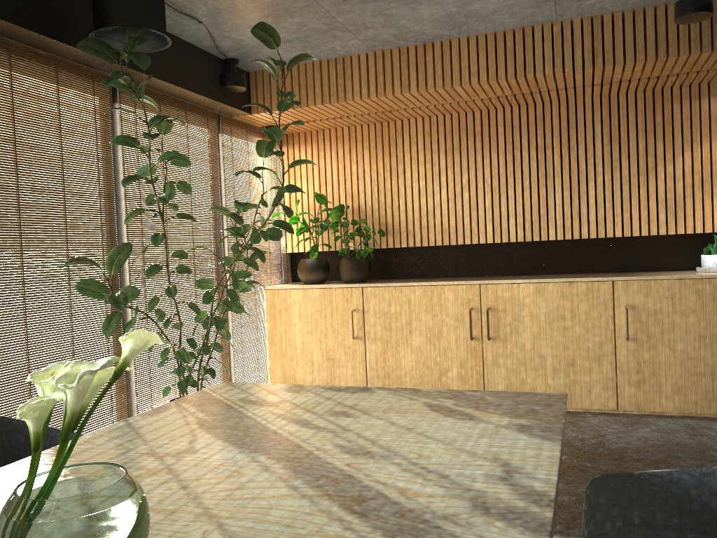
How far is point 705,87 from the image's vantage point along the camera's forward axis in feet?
19.5

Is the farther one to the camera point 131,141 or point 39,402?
point 131,141

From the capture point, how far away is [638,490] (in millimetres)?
2001

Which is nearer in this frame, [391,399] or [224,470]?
[224,470]

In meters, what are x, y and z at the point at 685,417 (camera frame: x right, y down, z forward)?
(2.93, 1.32, 5.55)

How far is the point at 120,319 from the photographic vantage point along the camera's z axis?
4.91 metres

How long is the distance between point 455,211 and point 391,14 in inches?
97.7

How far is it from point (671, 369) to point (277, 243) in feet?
14.2

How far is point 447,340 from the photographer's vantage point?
6279mm

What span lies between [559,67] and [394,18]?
1482mm

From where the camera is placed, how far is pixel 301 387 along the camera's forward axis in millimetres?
3191

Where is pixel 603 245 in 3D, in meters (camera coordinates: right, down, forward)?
(2.56, -0.25, 6.49)

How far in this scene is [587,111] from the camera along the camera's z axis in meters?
6.30

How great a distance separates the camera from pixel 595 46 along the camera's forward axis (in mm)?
5202

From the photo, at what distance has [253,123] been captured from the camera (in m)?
6.77

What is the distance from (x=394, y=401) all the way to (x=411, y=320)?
3603mm

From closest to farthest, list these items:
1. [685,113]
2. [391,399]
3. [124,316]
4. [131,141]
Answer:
[391,399] < [131,141] < [124,316] < [685,113]

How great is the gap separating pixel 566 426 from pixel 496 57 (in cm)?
333

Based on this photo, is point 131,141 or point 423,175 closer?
point 131,141

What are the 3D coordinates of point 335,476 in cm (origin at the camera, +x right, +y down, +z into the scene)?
(-7, 64, 191)

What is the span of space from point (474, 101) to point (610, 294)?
7.67 ft

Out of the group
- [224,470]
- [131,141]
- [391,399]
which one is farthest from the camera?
[131,141]

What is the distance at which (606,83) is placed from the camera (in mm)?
5813
